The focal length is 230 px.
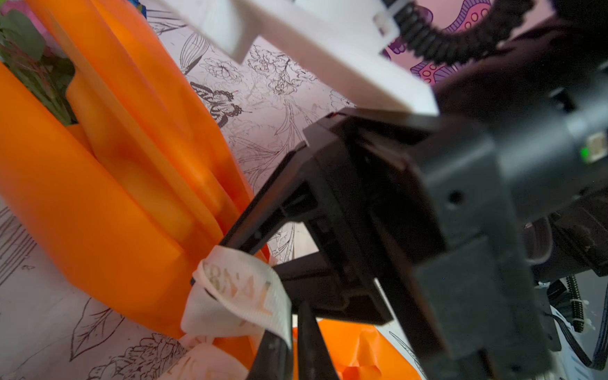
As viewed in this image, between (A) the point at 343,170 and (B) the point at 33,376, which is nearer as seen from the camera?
(A) the point at 343,170

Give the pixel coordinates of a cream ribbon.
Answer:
[239, 295]

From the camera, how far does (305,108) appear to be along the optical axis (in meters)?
0.38

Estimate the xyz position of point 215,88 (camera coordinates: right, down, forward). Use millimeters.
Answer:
(-126, -135, 322)

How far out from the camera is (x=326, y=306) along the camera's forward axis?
0.09 metres

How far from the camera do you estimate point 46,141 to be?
0.363 ft

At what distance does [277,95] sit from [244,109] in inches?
2.94

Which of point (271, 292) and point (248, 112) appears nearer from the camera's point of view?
point (271, 292)

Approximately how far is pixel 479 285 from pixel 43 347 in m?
0.22

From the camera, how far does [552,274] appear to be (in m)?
0.31

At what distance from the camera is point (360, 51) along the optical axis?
61 millimetres

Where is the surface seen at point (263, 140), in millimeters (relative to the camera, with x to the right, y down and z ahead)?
(-54, -61, 302)

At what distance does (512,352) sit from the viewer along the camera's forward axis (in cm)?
5.7

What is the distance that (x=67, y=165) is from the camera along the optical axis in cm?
11.5

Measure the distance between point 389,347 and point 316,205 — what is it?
14.9 centimetres

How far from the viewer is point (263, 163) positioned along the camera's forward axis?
0.913 feet

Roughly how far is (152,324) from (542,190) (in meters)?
0.18
